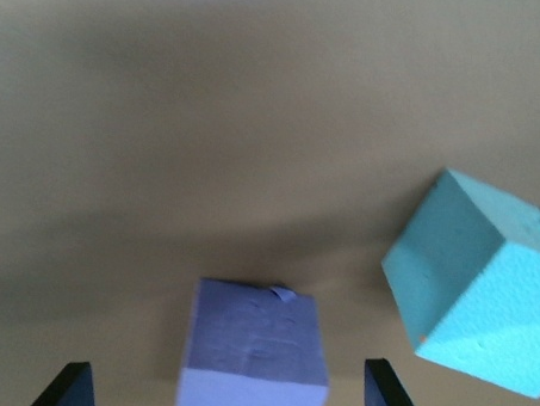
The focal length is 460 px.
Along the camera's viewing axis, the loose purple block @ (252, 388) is 19.2cm out.
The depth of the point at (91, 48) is 18.3cm.
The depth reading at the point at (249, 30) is 17.9cm.
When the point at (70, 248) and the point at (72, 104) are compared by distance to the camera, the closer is the point at (72, 104).
